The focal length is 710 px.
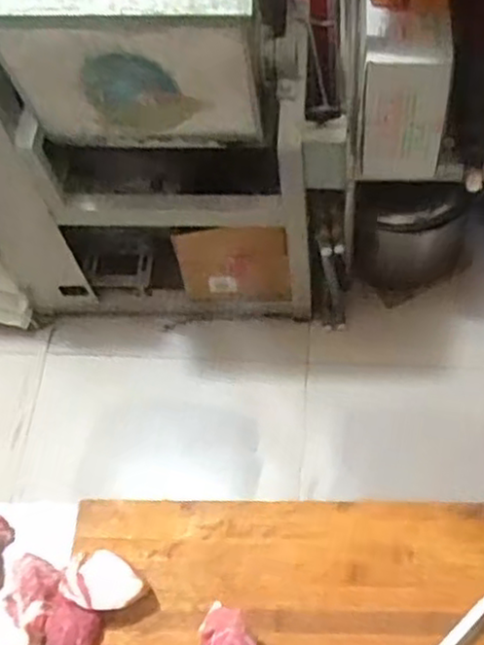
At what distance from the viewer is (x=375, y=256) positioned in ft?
5.267

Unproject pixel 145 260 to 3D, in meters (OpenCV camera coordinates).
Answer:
(-0.212, -0.133, 1.702)

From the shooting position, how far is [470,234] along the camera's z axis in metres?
1.617

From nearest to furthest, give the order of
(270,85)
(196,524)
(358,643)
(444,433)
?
(358,643), (196,524), (270,85), (444,433)

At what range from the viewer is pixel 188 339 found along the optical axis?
168.9cm

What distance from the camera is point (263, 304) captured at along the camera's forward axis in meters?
1.654

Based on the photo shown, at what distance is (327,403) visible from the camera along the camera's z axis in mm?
1564

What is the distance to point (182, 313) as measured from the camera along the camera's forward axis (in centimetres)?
168.6

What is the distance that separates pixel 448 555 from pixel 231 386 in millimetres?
1055

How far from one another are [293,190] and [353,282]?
39.4 centimetres

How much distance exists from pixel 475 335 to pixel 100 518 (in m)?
1.200

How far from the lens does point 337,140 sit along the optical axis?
1260 mm

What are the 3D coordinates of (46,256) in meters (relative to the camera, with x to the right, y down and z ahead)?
(-0.383, -0.123, 1.518)

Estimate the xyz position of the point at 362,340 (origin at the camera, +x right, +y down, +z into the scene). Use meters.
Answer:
(0.284, 0.046, 1.651)

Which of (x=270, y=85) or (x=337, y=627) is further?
(x=270, y=85)

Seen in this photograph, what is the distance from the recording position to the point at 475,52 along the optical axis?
4.601 ft

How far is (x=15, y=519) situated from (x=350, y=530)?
0.977 feet

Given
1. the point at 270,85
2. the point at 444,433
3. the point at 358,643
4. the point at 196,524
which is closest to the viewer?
the point at 358,643

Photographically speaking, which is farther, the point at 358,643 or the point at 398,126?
the point at 398,126

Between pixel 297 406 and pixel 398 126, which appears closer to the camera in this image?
pixel 398 126

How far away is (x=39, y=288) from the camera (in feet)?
5.301

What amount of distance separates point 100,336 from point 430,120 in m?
0.862

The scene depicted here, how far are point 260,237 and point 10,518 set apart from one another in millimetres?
908
